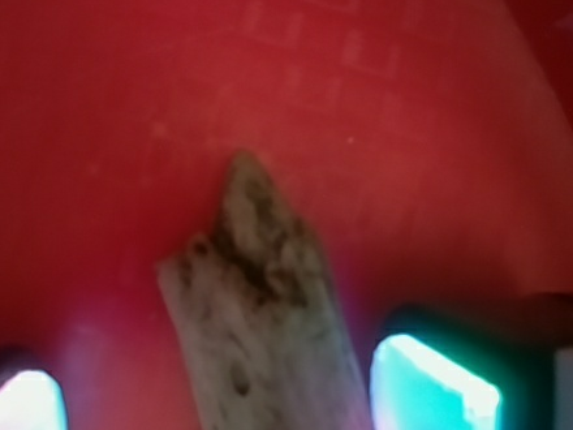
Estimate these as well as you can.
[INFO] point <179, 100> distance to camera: 0.086 m
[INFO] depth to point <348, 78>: 0.092 m
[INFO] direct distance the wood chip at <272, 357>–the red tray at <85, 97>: 0.064 m
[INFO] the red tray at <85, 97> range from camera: 0.082 m
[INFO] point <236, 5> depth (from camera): 0.088 m
